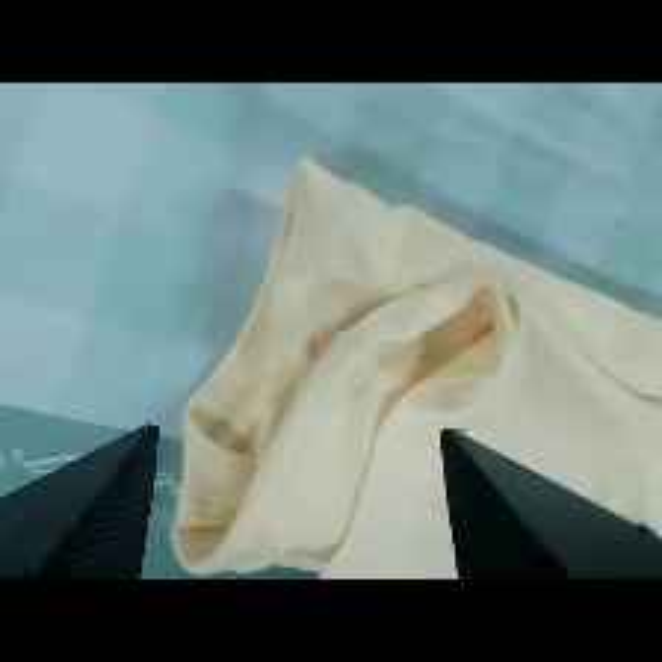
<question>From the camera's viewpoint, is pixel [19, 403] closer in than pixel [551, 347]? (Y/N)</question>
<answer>Y</answer>
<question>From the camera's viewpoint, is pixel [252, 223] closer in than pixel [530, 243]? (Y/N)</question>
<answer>Y</answer>
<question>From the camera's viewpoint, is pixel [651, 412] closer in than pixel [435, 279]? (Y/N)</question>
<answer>N</answer>
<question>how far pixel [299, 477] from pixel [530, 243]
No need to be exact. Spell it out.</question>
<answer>One hundred fifty-nine millimetres</answer>
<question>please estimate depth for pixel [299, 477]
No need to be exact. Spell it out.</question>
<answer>Three hundred twenty millimetres</answer>
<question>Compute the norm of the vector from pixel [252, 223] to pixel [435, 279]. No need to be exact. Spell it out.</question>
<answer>Ninety-three millimetres</answer>
